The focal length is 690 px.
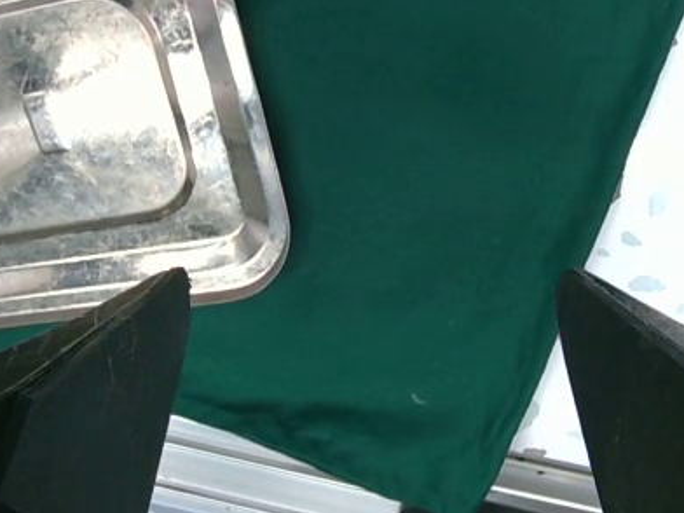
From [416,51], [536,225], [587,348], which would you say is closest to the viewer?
[587,348]

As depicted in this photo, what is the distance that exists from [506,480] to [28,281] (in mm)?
234

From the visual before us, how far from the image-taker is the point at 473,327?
0.933ft

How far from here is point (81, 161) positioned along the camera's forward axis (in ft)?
0.918

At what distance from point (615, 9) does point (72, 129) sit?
20.9cm

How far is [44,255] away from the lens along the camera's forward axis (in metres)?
0.303

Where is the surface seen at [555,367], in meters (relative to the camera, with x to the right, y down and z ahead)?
(0.092, 0.047, 0.293)

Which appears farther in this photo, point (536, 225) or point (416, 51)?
point (536, 225)

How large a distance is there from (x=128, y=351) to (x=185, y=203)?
17.1 cm

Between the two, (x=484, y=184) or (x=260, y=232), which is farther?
(x=260, y=232)

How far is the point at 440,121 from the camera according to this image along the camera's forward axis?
0.250 m

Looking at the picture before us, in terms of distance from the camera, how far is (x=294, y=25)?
24.4cm

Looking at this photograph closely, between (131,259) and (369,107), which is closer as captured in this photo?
(369,107)

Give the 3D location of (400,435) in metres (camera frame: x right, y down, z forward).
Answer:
(0.026, 0.079, 0.310)

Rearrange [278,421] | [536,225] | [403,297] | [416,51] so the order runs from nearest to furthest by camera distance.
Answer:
1. [416,51]
2. [536,225]
3. [403,297]
4. [278,421]

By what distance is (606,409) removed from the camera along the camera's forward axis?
0.386ft

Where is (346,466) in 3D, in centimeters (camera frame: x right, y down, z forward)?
(0.2, 9.5, 31.8)

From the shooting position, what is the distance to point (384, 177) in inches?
10.37

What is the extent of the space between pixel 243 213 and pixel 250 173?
18 millimetres

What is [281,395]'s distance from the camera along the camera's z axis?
0.315 metres

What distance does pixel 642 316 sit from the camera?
11.0 centimetres

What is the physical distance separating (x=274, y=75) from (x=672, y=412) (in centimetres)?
19.8

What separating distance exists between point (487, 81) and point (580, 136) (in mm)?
40
